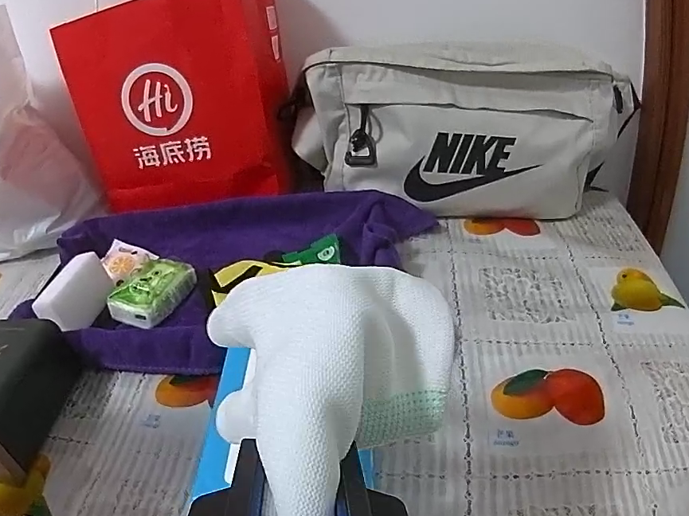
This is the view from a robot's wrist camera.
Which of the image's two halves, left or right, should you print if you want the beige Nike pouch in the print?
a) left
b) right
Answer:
b
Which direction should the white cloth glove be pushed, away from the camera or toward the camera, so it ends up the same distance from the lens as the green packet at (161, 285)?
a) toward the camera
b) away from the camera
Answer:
b
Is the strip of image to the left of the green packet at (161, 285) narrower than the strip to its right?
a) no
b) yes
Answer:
b
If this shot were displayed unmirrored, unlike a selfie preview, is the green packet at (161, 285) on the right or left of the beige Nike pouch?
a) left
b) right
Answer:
a
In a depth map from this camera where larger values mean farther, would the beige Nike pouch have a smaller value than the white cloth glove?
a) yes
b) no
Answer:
b
